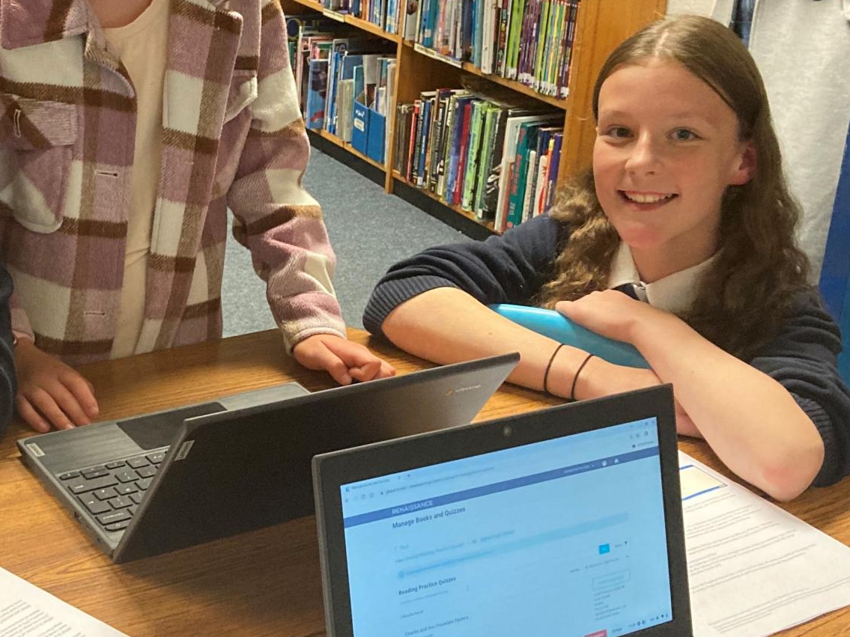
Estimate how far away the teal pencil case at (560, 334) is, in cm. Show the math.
Endpoints: (503, 303), (648, 365)
True size ≈ 17.8 cm
Size in pixels = √((648 − 503)² + (365 − 303)²) = 158 px
Focal length ≈ 1290 px
Depth = focal length × true size ÷ size in pixels = 1290 × 17.8 ÷ 158 = 145.3 cm
